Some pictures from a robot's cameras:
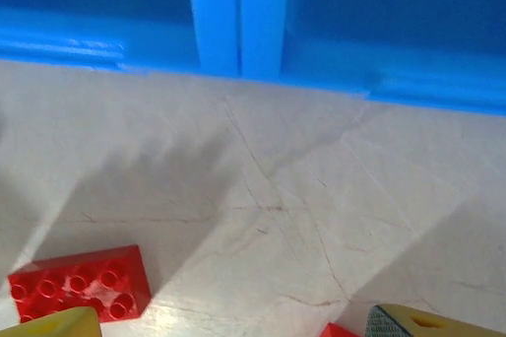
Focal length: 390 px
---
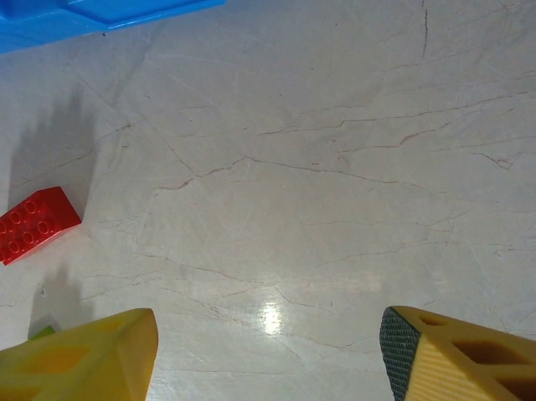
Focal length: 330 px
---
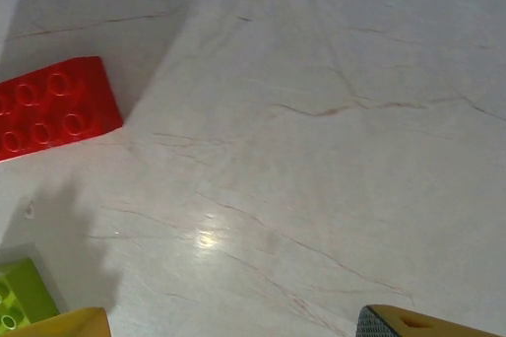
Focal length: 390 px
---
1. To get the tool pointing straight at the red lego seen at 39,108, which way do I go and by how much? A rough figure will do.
left by 8 centimeters, then up by 3 centimeters
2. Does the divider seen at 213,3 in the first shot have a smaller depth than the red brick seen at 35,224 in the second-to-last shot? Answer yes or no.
yes
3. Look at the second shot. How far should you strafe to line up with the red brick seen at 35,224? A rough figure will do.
left by 16 centimeters
